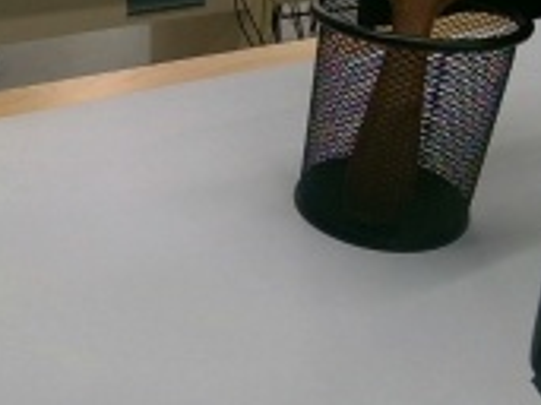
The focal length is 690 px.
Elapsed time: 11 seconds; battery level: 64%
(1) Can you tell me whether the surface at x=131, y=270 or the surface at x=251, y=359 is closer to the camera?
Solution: the surface at x=251, y=359
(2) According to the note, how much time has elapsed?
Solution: 11 seconds
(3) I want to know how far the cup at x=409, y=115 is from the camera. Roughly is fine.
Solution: about 0.29 meters
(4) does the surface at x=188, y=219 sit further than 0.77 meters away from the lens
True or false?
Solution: false
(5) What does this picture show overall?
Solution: A black mesh pencil cup holding a long brown object stands on a pale tabletop with a wooden edge.
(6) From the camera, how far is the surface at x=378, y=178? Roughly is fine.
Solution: about 0.31 meters
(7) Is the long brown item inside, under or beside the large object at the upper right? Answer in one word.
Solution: Inside
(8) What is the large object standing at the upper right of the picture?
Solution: A black mesh pencil cup
